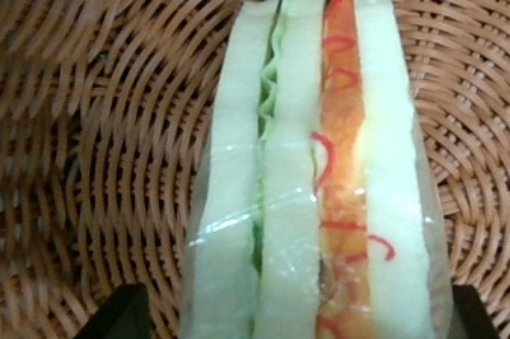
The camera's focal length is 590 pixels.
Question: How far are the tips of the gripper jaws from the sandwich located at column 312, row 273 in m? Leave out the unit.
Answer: 0.048

